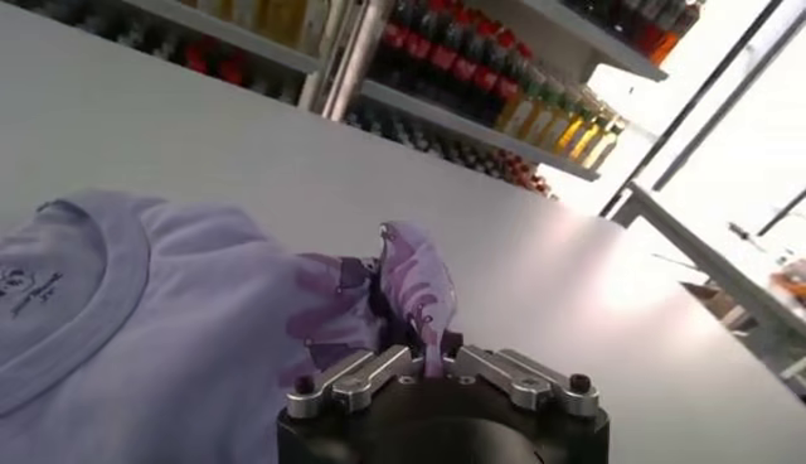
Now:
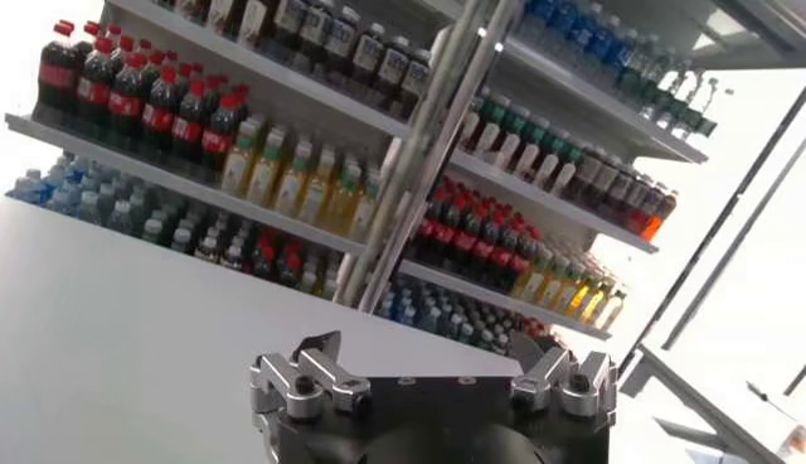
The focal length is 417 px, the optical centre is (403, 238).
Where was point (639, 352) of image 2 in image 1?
[628, 191]
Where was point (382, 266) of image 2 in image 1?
[338, 84]
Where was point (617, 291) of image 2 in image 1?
[613, 126]
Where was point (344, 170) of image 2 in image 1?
out of view
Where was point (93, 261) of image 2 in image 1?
out of view
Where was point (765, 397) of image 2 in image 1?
[745, 236]
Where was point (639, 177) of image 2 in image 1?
out of view
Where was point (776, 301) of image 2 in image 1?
[769, 149]
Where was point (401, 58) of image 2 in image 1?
out of view
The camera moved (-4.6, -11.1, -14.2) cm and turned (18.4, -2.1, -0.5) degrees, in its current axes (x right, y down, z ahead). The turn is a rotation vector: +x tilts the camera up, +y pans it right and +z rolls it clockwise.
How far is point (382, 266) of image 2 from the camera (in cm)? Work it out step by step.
In image 1: (338, 84)
Lens distortion: small
Corrected for the turn = (338, 84) rotated by (-18.4, 2.1, 0.5) degrees = (358, 224)
Disparity in y = 224 - 266 = -42 px
Pixels from centre = 224 - 238 = -14 px
Depth = (focal length * move down - pixels from centre * move ahead) / disparity = (417 * (-11.1) - (-14) * (-14.2)) / (-42) = (-4628.7 - 198.8) / (-42) = -4827.5 / (-42) = 114.9 cm
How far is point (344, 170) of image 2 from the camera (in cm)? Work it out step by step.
In image 1: out of view, so can't triangulate
Depth by eye: about 116.7 cm
